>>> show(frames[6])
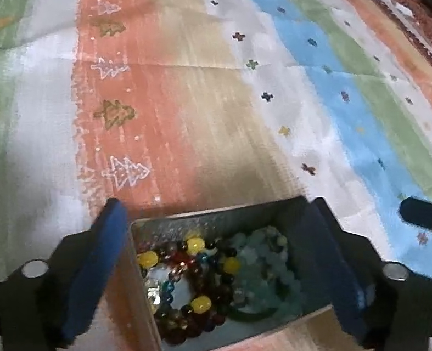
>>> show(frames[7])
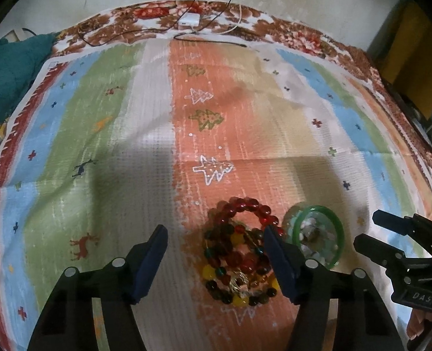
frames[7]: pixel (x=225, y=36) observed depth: 41.8 cm
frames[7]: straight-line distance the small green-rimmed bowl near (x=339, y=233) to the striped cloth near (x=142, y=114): 28.3 cm
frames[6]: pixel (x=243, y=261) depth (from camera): 27.6 cm
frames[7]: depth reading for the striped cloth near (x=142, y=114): 21.3 cm
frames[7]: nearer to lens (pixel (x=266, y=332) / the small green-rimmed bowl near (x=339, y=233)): pixel (x=266, y=332)
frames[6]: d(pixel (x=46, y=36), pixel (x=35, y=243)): 24.1 cm
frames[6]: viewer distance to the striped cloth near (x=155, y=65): 37.7 cm
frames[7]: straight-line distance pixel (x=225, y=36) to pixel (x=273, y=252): 56.4 cm
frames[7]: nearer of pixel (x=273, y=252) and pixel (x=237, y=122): pixel (x=273, y=252)
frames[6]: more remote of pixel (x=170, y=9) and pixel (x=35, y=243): pixel (x=170, y=9)
